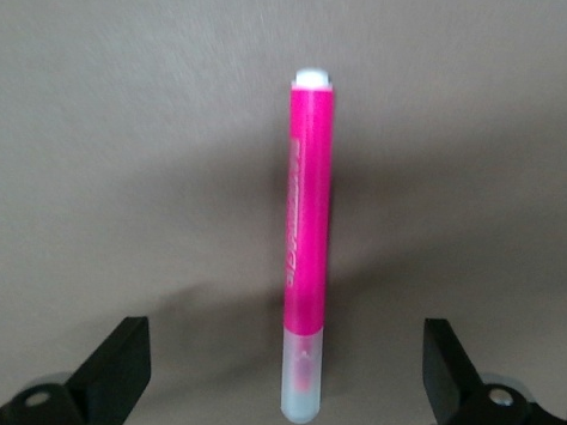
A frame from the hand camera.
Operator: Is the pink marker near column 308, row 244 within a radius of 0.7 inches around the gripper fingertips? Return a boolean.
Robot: false
